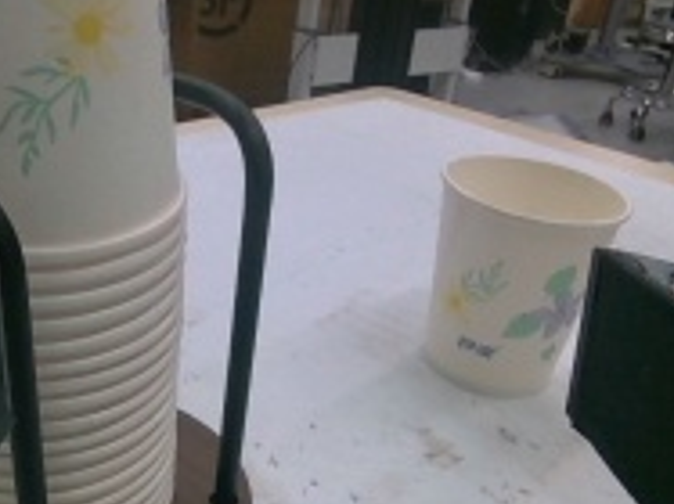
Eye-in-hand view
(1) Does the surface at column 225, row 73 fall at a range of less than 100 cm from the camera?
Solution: no
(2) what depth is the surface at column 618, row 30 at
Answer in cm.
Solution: 459.4 cm
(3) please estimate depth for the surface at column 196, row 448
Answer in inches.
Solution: 9.8 in
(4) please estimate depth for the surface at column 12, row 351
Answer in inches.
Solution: 5.5 in
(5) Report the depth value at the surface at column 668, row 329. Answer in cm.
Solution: 9.1 cm
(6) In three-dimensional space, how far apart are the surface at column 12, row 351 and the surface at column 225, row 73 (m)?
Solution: 2.649 m
